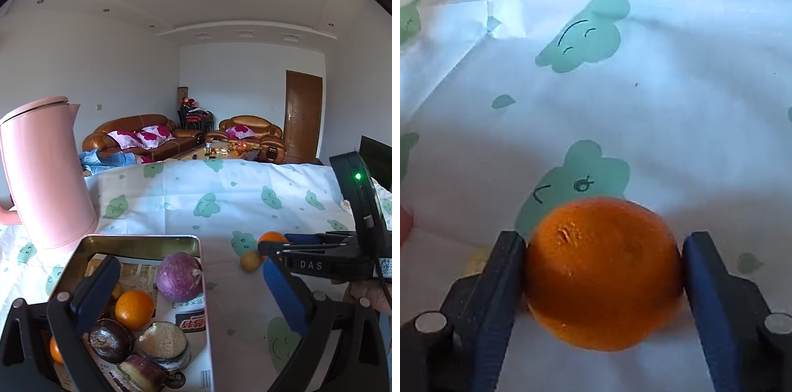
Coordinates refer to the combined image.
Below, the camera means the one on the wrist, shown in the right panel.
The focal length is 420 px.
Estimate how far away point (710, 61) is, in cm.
20.6
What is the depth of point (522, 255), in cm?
11.3
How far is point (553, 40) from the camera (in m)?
0.252
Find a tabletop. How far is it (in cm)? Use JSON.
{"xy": [732, 87], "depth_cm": 19.1}
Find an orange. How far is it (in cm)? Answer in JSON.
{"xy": [601, 271], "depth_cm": 10.3}
